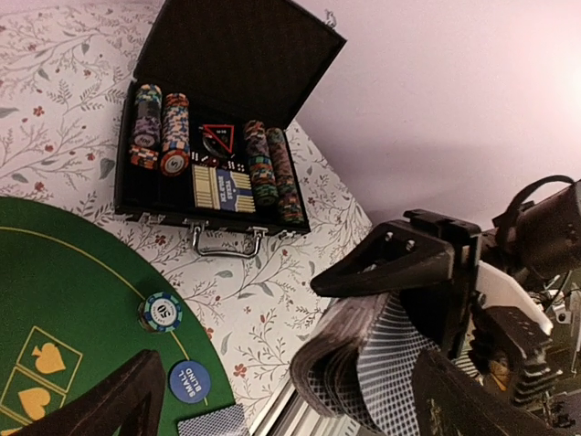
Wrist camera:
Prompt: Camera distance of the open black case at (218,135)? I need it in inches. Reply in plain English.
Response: It's roughly 17.9 inches from the lens.

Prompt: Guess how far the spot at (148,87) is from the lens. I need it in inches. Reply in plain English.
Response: Depth: 14.6 inches.

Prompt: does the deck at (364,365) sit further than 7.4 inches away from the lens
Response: nope

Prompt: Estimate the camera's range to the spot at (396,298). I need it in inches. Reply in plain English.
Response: Around 6.7 inches.

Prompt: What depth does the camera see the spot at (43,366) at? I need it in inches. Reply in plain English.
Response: Maybe 7.9 inches.

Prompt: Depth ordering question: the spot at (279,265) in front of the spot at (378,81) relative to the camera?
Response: yep

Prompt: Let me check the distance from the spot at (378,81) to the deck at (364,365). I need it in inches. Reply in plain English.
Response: It comes to 24.6 inches.

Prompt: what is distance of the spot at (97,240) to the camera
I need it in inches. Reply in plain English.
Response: I'd say 11.5 inches.

